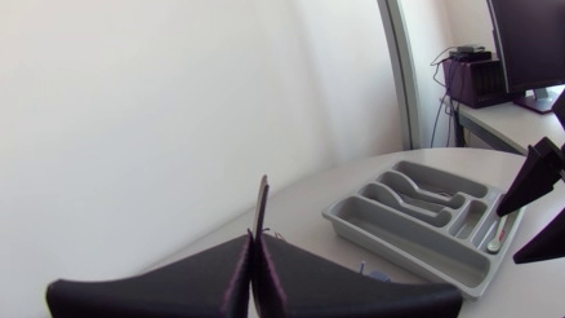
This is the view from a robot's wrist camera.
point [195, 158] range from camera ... 69.4 cm.
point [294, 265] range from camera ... 6.8 cm.
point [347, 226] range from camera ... 52.9 cm.
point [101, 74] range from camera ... 52.7 cm.
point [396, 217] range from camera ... 52.1 cm.
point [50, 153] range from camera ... 47.6 cm.
